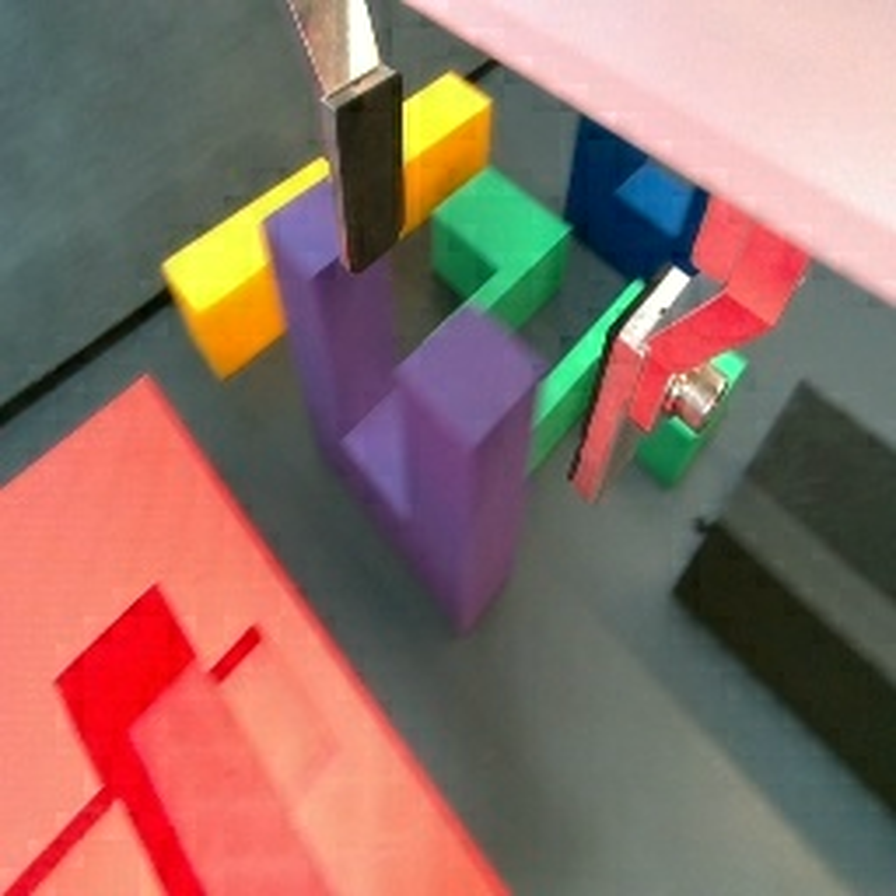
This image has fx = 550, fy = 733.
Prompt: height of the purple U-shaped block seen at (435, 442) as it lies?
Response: It's 10cm tall.

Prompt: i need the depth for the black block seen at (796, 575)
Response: It's 23cm away.

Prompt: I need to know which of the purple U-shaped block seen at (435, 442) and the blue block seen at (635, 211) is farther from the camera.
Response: The blue block, it's more distant.

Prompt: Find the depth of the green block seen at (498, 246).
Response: 28cm from the camera.

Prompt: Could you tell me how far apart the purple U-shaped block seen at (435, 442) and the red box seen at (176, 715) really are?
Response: I get 13cm.

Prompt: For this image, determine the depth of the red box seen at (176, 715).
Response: Its depth is about 20cm.

